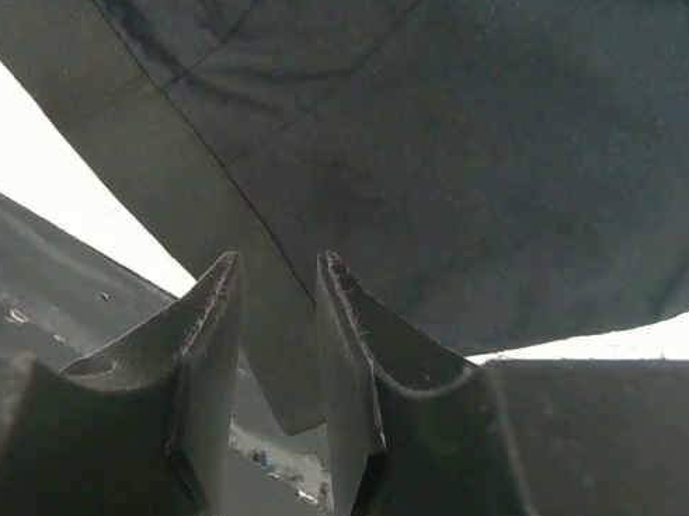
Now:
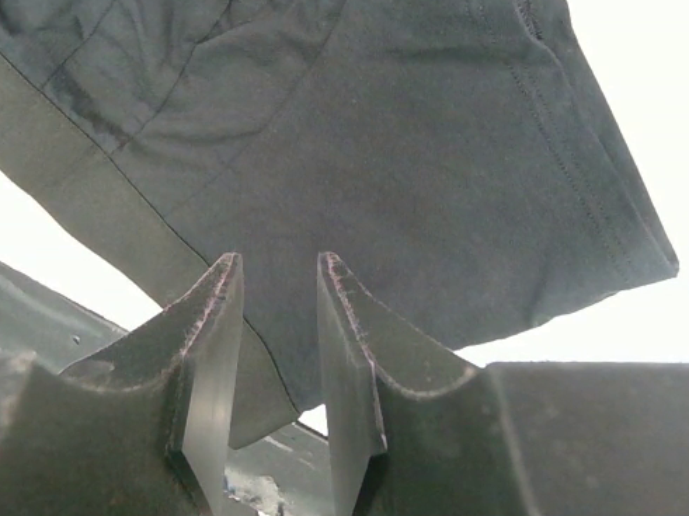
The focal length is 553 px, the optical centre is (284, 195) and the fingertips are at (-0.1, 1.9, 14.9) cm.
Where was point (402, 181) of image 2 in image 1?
[522, 141]
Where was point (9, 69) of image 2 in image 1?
out of view
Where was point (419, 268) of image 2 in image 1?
[527, 244]
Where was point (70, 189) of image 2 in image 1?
[109, 124]
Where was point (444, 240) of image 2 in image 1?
[563, 214]
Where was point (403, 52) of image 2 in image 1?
out of view
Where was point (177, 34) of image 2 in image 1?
out of view
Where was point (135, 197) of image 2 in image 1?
[190, 140]
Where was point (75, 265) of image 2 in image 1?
[110, 214]
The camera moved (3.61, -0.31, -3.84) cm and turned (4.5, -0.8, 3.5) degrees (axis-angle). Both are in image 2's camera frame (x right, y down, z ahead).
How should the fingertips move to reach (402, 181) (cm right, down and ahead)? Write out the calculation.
Same point in image 1: (522, 141)
Lens distortion: small
Corrected for the turn = (522, 141) rotated by (-4.5, 0.8, -3.5) degrees = (527, 170)
Shift in x = 527 - 402 = 125 px
Pixels from centre = 527 - 284 = 243 px
Depth = (focal length * move right - pixels from centre * move ahead) / shift = (553 * 3.61 - 243 * (-3.84)) / 125 = (1996.33 - (-933.12)) / 125 = 2929.45 / 125 = 23.4 cm
Right of the camera = (x - centre x) * depth / focal length = (402 - 284) * 23.4 / 553 = 5.0 cm
Down from the camera = (y - centre y) * depth / focal length = (181 - 195) * 23.4 / 553 = -0.6 cm
Offset = (right, down, depth) - fingertips = (5.0, -0.6, 23.4) - (-0.1, 1.9, 14.9) = (5.1, -2.5, 8.5) cm
Would closing now pinch that exact spot? no
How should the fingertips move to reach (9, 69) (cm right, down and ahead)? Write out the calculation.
Same point in image 1: out of view, so can't triangulate
Estimated depth: about 26.7 cm
Right of the camera: about -13.4 cm
Down from the camera: about -6.2 cm
Offset = (right, down, depth) - fingertips = (-13.4, -6.2, 26.7) - (-0.1, 1.9, 14.9) = (-13.3, -8.1, 11.8) cm
Would closing now pinch that exact spot? no
